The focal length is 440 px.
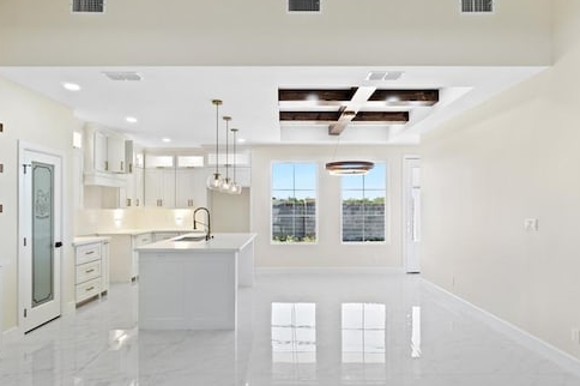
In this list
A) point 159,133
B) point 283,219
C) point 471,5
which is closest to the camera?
point 471,5

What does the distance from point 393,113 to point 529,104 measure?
3.13 meters

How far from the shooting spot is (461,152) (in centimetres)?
603

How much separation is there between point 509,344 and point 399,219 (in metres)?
4.70

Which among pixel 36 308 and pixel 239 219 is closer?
pixel 36 308

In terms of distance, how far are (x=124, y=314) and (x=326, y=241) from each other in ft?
15.0

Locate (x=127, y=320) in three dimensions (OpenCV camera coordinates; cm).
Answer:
(-194, 152, 518)

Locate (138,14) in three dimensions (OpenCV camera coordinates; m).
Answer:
(-1.36, -1.59, 3.96)

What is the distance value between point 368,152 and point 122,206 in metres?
4.92

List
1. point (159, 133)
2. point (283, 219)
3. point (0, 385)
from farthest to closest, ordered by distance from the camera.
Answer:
point (283, 219), point (159, 133), point (0, 385)

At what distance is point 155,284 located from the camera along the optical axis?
483 cm

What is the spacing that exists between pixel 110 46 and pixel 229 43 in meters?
1.06

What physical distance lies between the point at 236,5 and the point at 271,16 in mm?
324

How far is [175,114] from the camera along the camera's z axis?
615 cm

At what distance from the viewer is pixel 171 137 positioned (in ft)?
26.5

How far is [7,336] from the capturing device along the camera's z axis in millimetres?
4288

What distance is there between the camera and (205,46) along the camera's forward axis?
3.98 metres

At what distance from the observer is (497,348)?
4.34 metres

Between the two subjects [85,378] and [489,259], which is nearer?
[85,378]

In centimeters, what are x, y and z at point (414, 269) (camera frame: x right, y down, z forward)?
(248, 153, 900)

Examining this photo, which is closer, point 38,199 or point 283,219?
point 38,199

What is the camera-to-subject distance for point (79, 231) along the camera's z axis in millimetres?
6815

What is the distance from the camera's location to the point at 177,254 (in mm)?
4854
